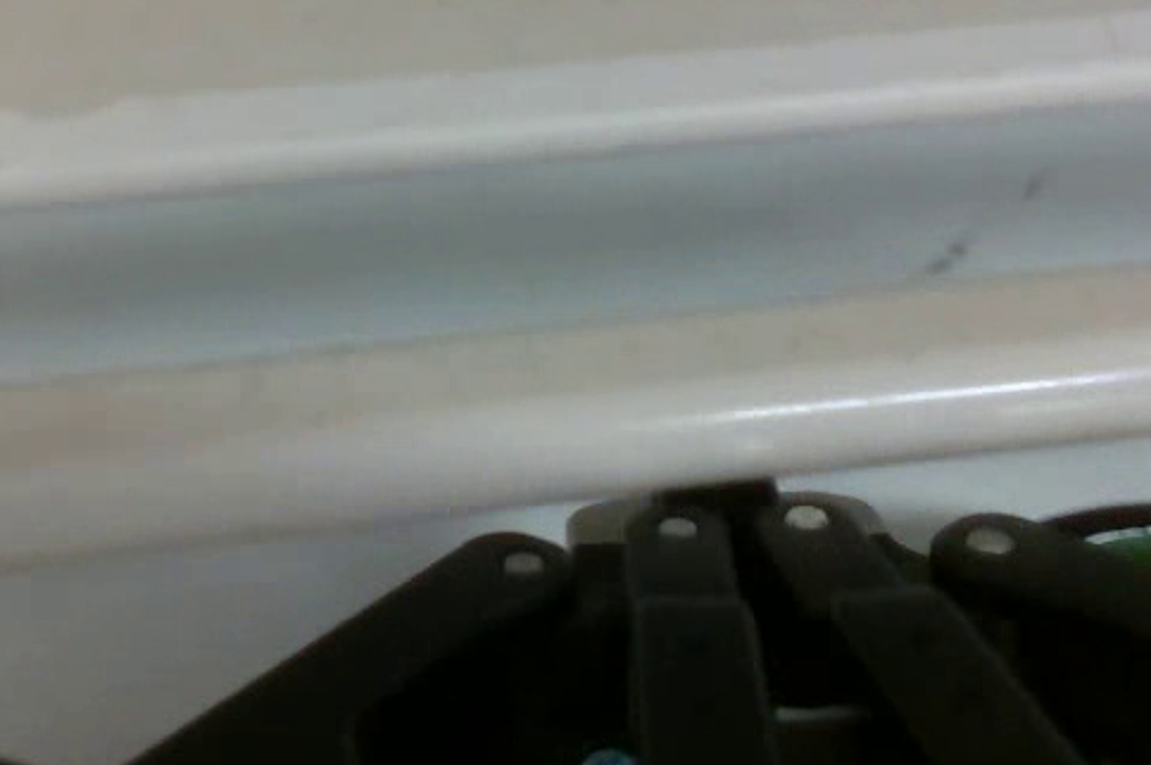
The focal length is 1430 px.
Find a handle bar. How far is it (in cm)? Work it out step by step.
Pixel: (405, 447)
Edge pixels: (440, 344), (458, 509)
Span in the image = √((458 − 440)² + (509 − 344)²) = 166 px
Actual span ≈ 2.0 cm
Distance = focal length × actual span / span in the image = 1430 × 2.0 / 166 = 17.2 cm
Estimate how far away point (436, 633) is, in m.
0.129
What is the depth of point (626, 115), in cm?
13.4
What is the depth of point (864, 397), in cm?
16.7
